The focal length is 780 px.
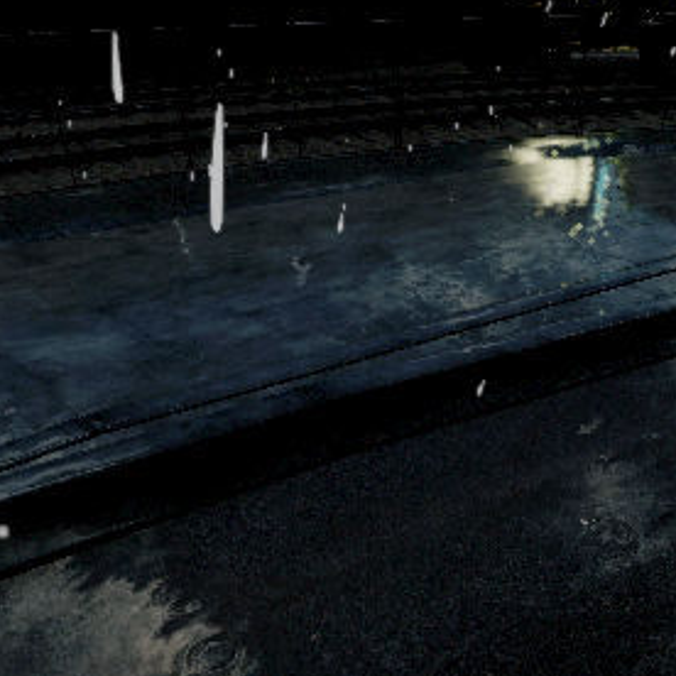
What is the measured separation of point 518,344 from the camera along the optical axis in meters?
6.72

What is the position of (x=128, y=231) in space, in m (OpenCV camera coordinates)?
(-2.53, -1.21, 10.67)

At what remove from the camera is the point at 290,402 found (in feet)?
19.6

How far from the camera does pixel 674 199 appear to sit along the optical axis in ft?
36.3

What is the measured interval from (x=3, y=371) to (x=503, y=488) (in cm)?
422

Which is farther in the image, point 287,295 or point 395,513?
point 287,295

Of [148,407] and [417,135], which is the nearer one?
[148,407]

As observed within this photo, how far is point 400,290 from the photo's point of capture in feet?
26.8

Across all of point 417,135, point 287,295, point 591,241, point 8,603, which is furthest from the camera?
point 417,135

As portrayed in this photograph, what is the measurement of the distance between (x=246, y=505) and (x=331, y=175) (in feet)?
31.7

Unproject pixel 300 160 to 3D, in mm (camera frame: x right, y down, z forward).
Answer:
(-586, -3061, 15345)

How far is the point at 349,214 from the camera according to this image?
1101 centimetres

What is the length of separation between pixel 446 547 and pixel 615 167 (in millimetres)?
10126

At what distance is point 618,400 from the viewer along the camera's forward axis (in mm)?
6243

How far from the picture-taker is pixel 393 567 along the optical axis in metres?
4.50

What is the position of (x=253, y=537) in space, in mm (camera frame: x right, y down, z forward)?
(-526, 1264, 4891)

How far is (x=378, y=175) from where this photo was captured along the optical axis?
14.0 m

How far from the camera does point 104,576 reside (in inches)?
183

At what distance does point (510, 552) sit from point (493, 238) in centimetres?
577

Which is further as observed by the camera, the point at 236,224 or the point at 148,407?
the point at 236,224

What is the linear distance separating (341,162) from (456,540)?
441 inches

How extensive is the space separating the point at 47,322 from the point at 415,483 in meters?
4.21

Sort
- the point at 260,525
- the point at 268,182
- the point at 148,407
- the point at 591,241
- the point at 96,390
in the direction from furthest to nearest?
1. the point at 268,182
2. the point at 591,241
3. the point at 96,390
4. the point at 148,407
5. the point at 260,525
